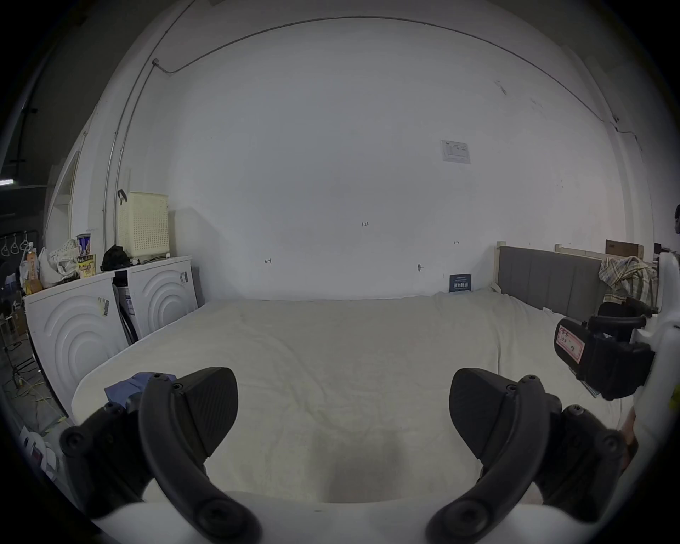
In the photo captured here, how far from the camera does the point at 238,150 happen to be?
1.176 metres

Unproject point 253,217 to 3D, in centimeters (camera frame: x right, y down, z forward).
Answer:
(-58.5, -36.9, 125.4)

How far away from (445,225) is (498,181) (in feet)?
1.965

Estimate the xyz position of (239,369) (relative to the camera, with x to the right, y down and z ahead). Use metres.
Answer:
(-0.311, 0.299, 0.529)

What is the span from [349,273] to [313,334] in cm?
57.5

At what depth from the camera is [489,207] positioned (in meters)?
1.122

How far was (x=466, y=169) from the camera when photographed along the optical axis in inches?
43.16

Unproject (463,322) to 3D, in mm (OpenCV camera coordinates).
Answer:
(529, 216, 746)

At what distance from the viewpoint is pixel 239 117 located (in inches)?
44.23

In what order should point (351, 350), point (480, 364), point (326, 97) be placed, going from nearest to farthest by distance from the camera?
point (480, 364), point (351, 350), point (326, 97)

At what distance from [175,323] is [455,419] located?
3.903ft

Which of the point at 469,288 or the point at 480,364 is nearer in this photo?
the point at 480,364

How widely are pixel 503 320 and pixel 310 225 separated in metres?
1.171

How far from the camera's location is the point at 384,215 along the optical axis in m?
1.197

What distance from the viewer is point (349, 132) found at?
3.660 feet

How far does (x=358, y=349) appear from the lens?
0.645 m

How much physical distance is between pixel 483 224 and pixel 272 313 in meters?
1.454

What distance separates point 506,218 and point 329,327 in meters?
1.446

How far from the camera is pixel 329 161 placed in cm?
116.0

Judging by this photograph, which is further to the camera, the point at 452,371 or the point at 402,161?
the point at 402,161

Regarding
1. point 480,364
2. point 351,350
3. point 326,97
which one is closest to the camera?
point 480,364

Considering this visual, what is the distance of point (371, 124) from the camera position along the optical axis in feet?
3.590

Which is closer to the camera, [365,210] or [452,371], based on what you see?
[452,371]
